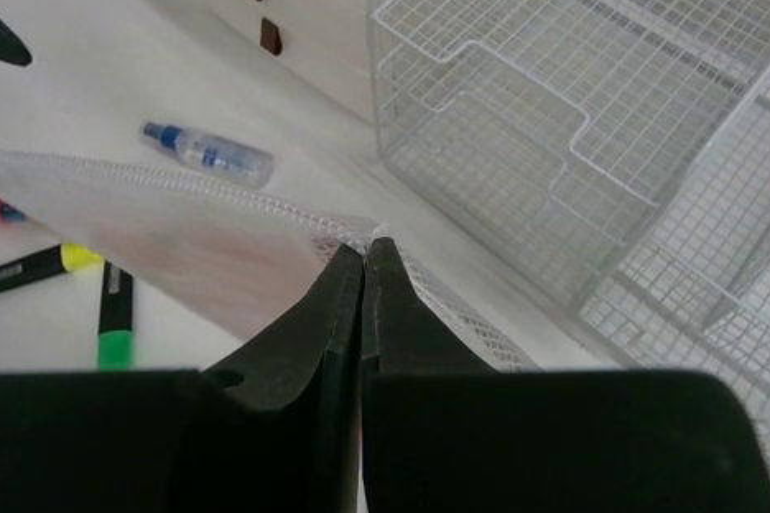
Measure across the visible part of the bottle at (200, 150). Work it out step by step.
Real span ≈ 12.9 cm
Edges: (142, 131), (270, 174)
Apparent span = √((270 − 142)² + (174 − 131)²) = 135 px
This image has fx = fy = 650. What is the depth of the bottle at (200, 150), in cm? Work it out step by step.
Depth = focal length × real span ÷ apparent span = 650 × 12.9 ÷ 135 = 62.1 cm
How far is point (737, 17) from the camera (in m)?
0.617
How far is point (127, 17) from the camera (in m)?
0.705
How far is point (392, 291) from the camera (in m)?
0.107
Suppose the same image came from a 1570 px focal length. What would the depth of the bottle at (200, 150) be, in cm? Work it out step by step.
Depth = focal length × real span ÷ apparent span = 1570 × 12.9 ÷ 135 = 150.0 cm
